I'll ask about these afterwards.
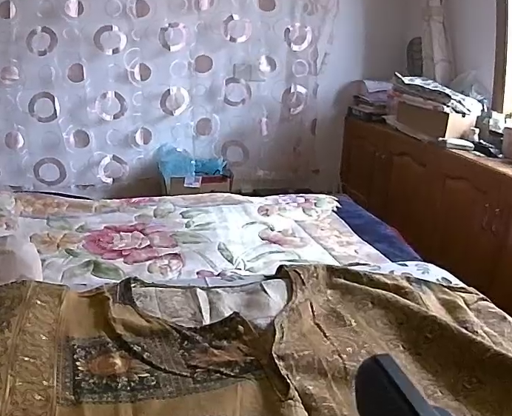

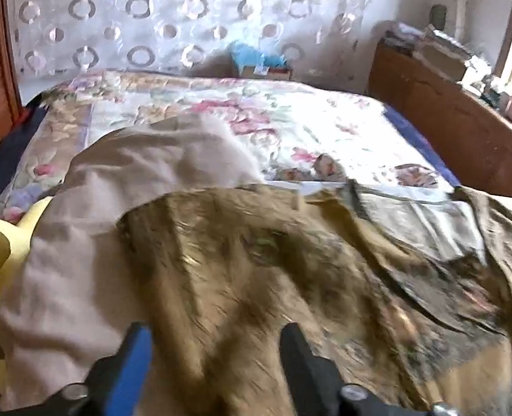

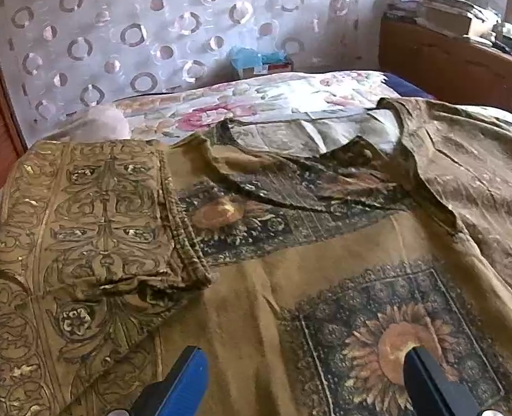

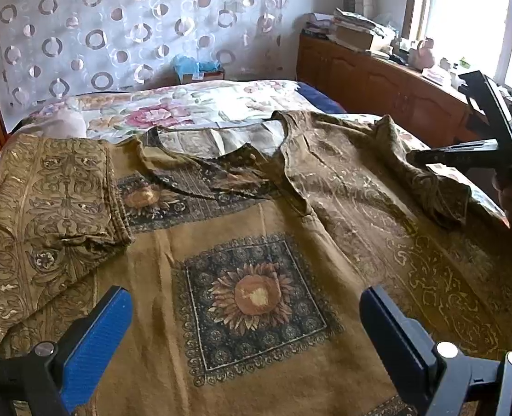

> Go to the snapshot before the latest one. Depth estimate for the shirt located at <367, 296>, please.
It's 15cm away.
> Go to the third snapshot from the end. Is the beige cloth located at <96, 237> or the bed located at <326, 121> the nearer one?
That would be the beige cloth.
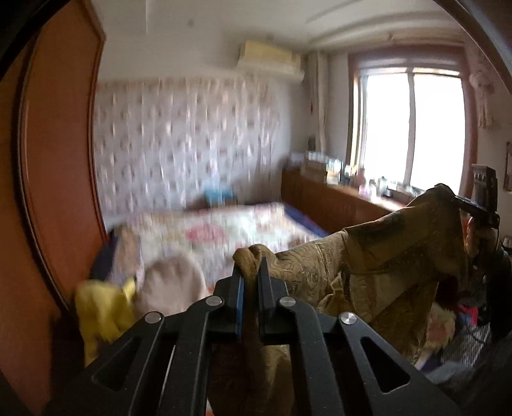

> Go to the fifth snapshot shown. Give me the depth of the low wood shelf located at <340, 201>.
I'd say 176cm.
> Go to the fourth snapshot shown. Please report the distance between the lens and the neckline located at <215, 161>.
I'd estimate 30cm.
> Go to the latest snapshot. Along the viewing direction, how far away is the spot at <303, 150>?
The camera is 257cm from the spot at <303, 150>.
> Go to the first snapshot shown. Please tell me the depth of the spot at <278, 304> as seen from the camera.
About 48cm from the camera.
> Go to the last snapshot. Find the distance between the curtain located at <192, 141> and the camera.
It's roughly 194cm from the lens.
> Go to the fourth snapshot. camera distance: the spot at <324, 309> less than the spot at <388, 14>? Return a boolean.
True
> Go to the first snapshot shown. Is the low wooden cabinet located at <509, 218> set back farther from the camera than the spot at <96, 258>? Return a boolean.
True
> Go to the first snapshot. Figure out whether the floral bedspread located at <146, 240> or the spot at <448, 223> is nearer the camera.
The floral bedspread located at <146, 240> is the nearer one.
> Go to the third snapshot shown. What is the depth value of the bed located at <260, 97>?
Maybe 116cm.
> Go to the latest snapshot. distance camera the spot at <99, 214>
Its depth is about 102cm.
